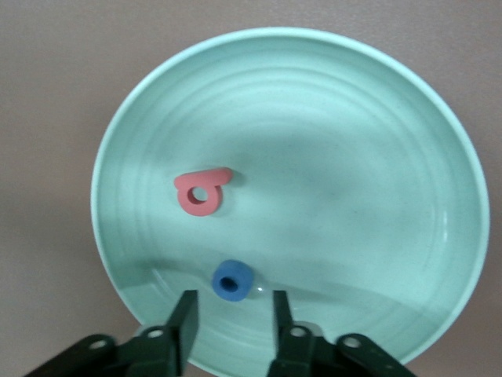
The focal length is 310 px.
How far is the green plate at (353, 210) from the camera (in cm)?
15.1
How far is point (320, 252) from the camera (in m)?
0.174
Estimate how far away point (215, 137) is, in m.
0.163
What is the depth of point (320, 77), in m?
0.143
